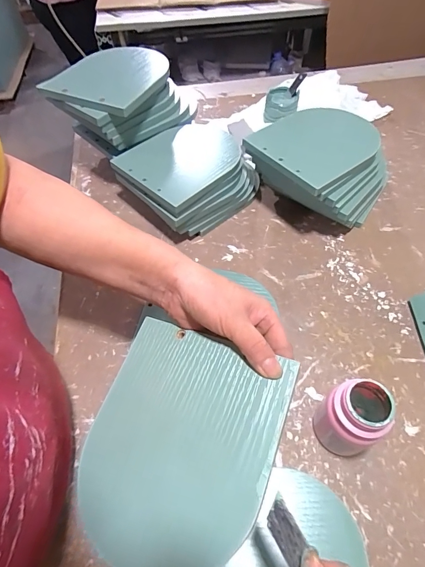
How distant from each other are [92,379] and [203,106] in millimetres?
656

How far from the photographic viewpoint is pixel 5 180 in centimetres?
29.6

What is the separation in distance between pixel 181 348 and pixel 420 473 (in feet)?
0.904

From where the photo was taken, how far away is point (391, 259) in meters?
0.503

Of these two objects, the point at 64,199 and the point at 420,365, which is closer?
the point at 64,199

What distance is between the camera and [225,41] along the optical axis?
171.8 cm

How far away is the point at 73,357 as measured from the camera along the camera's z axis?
1.385ft

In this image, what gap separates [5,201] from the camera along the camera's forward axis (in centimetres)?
30.3

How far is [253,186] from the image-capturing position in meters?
0.575

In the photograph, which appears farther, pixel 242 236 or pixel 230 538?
pixel 242 236

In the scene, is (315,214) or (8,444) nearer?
(8,444)

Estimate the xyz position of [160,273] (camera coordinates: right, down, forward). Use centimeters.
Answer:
(-4.4, -0.9, 29.2)

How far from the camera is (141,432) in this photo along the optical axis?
0.879 ft

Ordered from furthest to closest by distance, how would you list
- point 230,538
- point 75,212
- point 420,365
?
point 420,365 > point 75,212 > point 230,538

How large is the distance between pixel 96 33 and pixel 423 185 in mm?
1278

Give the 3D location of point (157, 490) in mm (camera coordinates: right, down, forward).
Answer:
(-40, 148, 247)

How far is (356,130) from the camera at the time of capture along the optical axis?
1.676 feet

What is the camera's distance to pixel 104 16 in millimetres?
1266

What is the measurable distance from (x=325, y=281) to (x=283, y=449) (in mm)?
232

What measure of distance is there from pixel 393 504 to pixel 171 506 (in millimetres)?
229

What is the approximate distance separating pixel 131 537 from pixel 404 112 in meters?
0.846

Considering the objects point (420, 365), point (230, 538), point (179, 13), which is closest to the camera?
point (230, 538)

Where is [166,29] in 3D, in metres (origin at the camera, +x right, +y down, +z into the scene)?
(-0.176, -0.977, 1.318)
